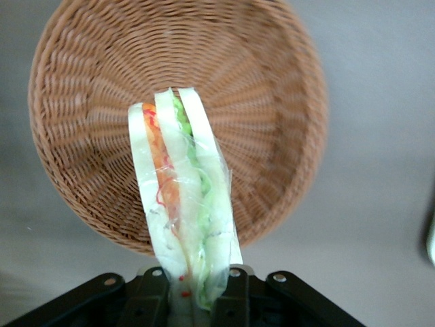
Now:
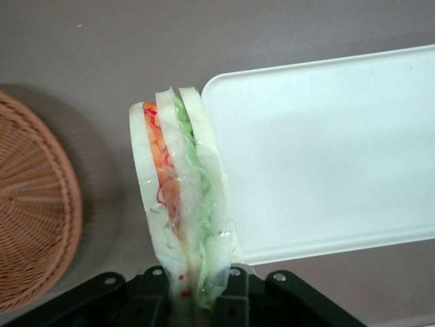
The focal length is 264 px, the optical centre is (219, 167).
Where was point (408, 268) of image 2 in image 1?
out of view
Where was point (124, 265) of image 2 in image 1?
[302, 236]
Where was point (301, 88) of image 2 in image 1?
out of view
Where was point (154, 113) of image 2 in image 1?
moved
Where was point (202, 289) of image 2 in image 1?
moved
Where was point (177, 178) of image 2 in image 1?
moved
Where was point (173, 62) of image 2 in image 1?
out of view
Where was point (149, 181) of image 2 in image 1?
moved
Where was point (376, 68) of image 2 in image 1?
out of view
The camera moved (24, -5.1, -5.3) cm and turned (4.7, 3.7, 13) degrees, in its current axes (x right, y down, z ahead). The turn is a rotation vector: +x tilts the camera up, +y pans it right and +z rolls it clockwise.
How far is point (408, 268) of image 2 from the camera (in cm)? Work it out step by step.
Same point in image 1: out of view, so can't triangulate
Depth ≈ 39.6 cm
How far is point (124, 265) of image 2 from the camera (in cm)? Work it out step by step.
Same point in image 1: (302, 236)
Lens distortion: small
Corrected for the turn = (302, 236) rotated by (-4.7, -3.7, -13) degrees = (301, 239)
Parallax in x = 301 − 124 = 177 px
Pixels from centre = 301 − 219 = 82 px
Depth = (focal length × move right − pixels from centre × move ahead) / parallax = (264 × 24 − 82 × (-5.3)) / 177 = (6336 − (-434.6)) / 177 = 6770.6 / 177 = 38.3 cm
